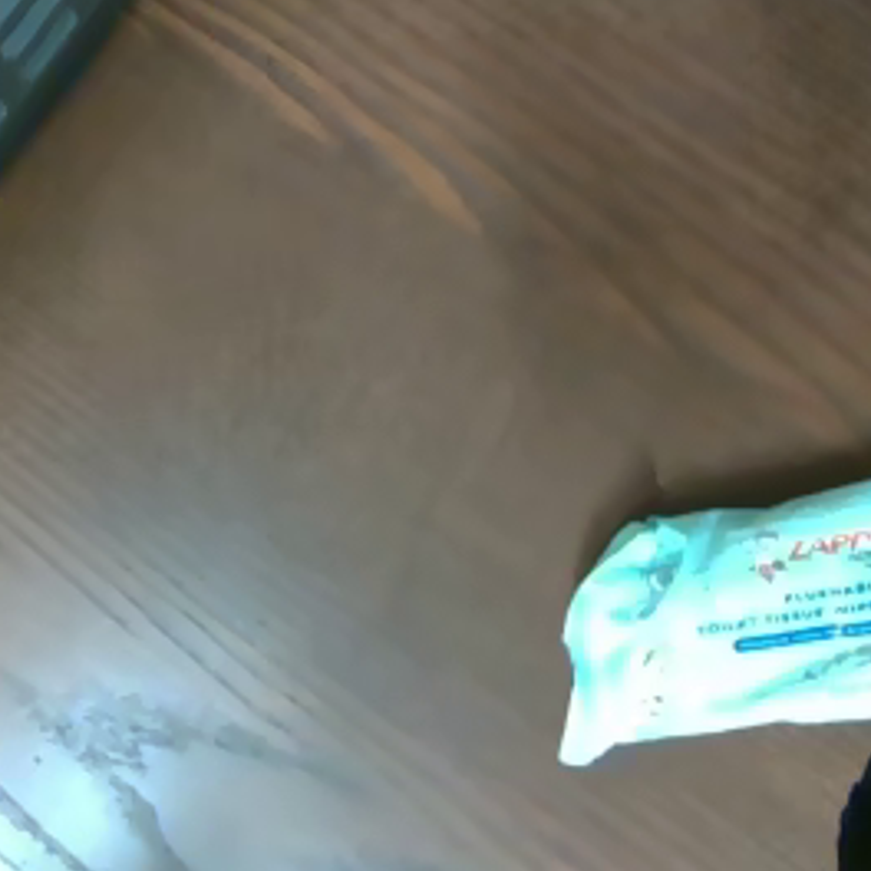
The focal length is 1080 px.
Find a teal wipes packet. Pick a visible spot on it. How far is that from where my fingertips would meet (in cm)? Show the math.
Where the fingertips would meet: pixel (316, 803), depth ~ 9.5 cm
Teal wipes packet: pixel (767, 615), depth ~ 33.7 cm
Forward = object depth - fingertip depth = 33.7 - 9.5 = 24.2 cm
Right of the fingertips ~ 14.0 cm
Down from the fingertips ~ 2.6 cm
Straight-line distance = sqrt(forward**2 + right**2 + down**2) = sqrt(24.2**2 + 14.0**2 + 2.6**2) = 28.1 cm
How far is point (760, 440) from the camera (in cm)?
36.4
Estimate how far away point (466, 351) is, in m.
0.370
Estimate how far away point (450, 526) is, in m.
0.368
